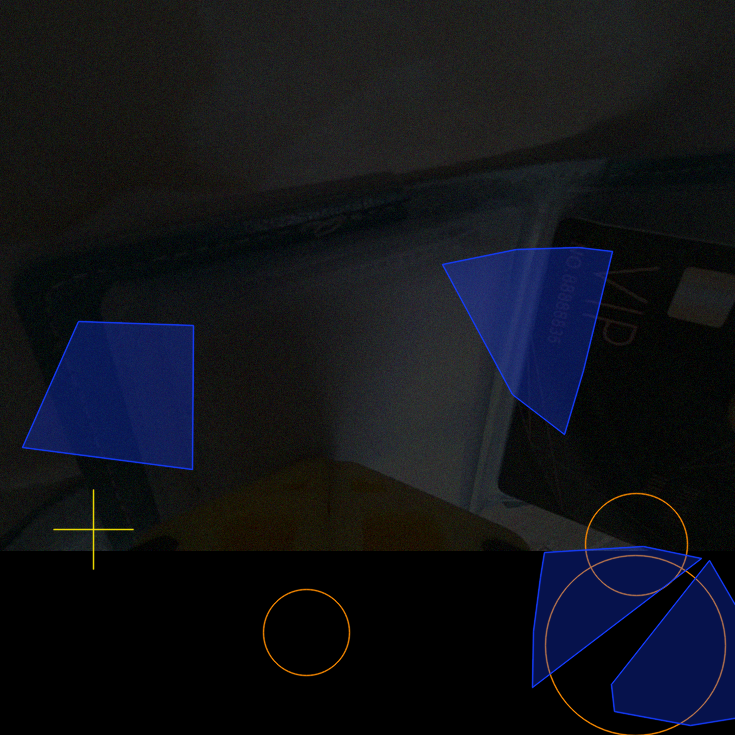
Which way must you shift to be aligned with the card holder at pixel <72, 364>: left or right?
left
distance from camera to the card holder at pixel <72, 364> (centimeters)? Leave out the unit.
6.7
